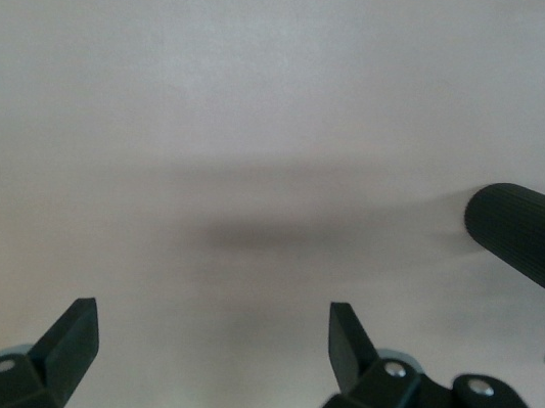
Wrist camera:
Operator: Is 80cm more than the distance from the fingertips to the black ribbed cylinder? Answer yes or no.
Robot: yes
